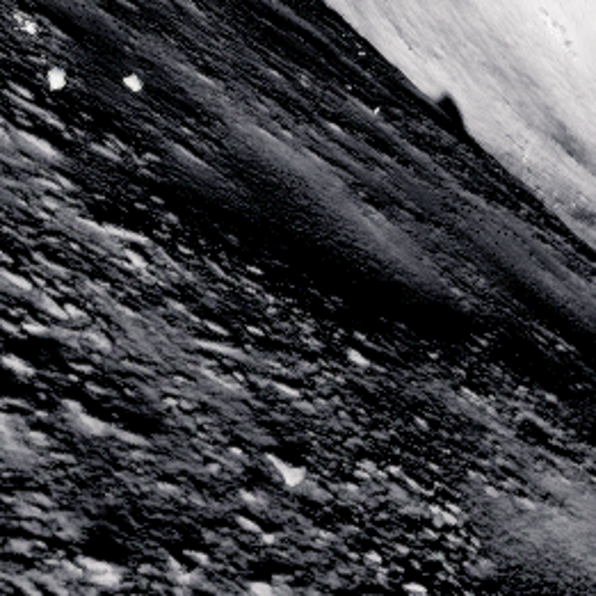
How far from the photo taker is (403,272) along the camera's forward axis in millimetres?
2257

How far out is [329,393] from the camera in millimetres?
1425

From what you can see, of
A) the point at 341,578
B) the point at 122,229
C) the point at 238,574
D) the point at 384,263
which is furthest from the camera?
the point at 384,263

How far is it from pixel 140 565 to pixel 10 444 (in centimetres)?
21

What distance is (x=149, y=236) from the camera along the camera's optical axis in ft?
5.00

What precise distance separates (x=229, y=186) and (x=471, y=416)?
84 cm

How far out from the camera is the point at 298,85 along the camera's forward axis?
11.4 ft

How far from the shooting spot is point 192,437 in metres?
1.09

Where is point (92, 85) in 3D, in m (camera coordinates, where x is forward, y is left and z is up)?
(2.01, 0.48, 0.48)

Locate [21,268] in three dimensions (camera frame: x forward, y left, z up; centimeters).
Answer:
(121, 41, 3)

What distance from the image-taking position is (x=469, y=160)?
488cm

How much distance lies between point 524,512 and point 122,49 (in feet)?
5.73

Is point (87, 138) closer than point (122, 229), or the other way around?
point (122, 229)

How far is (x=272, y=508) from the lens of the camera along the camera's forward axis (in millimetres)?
1058

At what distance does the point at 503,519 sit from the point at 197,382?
2.25 feet

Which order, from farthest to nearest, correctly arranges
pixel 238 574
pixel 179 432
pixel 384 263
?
pixel 384 263, pixel 179 432, pixel 238 574

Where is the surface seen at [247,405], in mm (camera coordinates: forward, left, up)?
(1240, 81, -184)

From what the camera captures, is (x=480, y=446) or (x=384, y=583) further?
(x=480, y=446)

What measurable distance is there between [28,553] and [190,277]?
76 centimetres

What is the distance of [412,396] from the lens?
162 cm

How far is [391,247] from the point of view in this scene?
2385 mm

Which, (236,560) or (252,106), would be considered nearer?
(236,560)

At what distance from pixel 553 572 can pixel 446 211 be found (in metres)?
2.15
